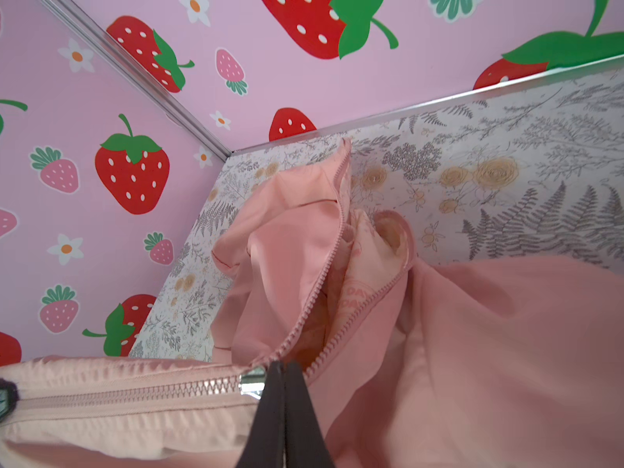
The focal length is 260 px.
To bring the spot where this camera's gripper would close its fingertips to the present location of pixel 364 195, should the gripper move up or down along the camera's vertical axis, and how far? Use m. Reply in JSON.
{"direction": "up", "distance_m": 0.103}

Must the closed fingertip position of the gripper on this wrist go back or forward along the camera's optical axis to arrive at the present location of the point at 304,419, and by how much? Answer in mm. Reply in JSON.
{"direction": "back", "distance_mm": 27}

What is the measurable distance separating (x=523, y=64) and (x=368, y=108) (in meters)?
0.21

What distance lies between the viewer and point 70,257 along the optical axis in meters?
0.53

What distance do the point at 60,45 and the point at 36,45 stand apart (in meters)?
0.04

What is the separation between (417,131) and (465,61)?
9.7 cm

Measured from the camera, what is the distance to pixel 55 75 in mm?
488

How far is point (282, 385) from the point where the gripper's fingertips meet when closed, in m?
0.02

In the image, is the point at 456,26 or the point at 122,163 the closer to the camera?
the point at 456,26

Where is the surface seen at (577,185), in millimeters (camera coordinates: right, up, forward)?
(245, 43, 270)

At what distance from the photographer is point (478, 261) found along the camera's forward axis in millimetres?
273

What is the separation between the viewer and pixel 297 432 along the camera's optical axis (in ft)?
0.21

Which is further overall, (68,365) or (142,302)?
(142,302)

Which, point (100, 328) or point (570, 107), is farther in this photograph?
point (100, 328)

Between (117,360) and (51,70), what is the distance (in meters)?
0.67

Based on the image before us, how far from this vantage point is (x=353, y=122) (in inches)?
19.95

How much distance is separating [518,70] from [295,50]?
31.8 centimetres

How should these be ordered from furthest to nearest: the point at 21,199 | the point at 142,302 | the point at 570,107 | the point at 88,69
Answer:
the point at 142,302 → the point at 88,69 → the point at 21,199 → the point at 570,107

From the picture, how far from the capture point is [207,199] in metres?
0.70

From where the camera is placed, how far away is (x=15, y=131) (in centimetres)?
45.0

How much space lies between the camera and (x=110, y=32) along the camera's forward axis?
1.723ft

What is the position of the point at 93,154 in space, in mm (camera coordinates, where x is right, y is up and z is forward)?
(-501, 171, 547)

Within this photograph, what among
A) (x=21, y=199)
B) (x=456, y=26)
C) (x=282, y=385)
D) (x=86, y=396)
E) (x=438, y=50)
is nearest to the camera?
(x=282, y=385)

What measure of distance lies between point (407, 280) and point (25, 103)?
2.427 ft

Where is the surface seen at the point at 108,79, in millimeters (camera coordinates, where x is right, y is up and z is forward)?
(-476, 338, 560)

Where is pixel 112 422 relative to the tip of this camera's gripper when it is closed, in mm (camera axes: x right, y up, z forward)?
(-103, -52, 46)

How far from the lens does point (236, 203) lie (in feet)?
1.99
